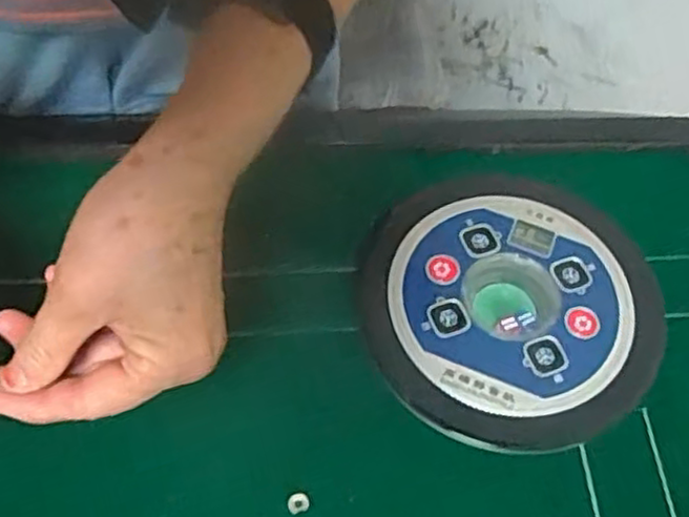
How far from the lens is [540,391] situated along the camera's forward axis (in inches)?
16.84

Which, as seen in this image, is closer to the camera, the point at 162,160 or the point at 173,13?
the point at 162,160

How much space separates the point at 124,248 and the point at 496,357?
0.236 metres

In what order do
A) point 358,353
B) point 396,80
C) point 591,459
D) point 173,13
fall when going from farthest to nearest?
point 396,80 > point 358,353 > point 591,459 > point 173,13

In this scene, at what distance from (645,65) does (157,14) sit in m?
0.726

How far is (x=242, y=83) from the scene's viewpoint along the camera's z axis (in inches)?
12.49

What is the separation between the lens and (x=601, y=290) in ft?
1.524

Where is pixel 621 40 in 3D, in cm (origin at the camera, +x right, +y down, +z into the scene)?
(34.2, -27.0, 89.7)

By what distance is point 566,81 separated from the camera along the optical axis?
998 mm

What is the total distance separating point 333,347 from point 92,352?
0.194 metres

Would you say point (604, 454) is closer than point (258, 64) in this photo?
No

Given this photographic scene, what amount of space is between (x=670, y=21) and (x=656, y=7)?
23 mm

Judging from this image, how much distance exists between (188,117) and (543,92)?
0.834m

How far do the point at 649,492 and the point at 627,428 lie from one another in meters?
0.040

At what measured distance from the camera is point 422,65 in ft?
2.890

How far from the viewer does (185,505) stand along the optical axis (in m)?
0.476

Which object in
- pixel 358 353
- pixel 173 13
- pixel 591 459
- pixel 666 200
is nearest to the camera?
pixel 173 13

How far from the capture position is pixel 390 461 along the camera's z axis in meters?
0.476

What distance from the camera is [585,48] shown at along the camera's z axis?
94.1 cm

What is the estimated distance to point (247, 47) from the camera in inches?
12.68

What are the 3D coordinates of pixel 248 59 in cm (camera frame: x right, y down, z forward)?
(-4.1, -8.5, 32.0)

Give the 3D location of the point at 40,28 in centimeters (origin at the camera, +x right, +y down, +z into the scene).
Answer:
(-19.3, -14.6, 48.2)

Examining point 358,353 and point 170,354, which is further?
point 358,353
